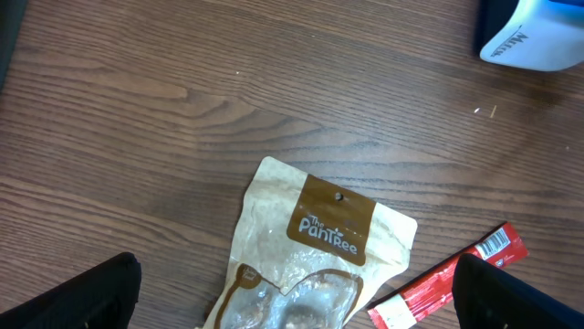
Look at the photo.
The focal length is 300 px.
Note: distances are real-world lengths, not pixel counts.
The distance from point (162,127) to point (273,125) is 10 cm.
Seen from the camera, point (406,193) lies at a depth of 28 cm.
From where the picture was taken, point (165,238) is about 27 cm away.
